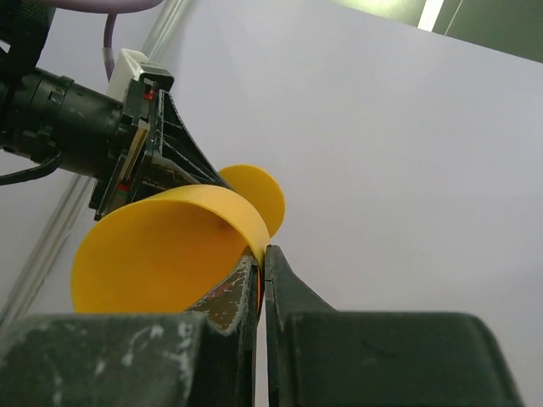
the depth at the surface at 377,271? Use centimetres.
about 58.4 cm

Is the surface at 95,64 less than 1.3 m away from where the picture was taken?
yes

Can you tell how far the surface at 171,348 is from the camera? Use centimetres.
about 3.1 cm

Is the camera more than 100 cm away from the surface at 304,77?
no

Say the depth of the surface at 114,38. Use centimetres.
about 67.2 cm

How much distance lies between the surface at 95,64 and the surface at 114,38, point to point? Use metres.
about 0.071 m

